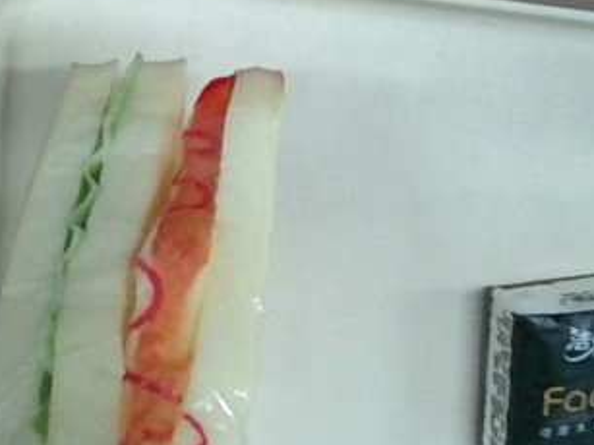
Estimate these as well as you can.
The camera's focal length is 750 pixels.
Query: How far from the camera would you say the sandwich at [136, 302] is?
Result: ~0.13 m
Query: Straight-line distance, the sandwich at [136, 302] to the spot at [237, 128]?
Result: ~0.05 m
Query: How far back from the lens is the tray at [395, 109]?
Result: ~0.26 m
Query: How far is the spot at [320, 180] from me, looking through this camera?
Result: ~0.26 m
